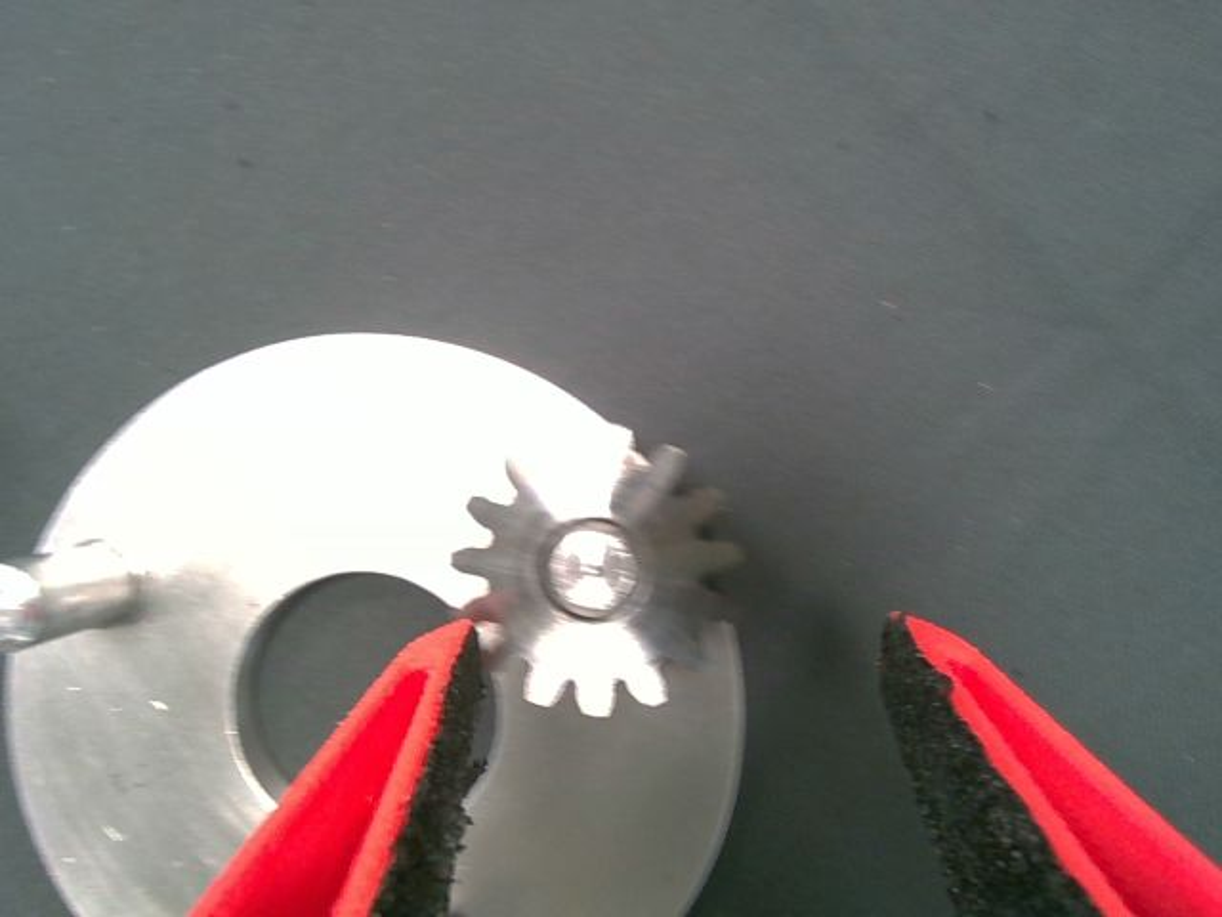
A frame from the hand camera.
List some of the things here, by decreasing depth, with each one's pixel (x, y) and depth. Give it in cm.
- silver metal disc: [266, 474]; 13.2 cm
- silver metal gear: [594, 572]; 9.6 cm

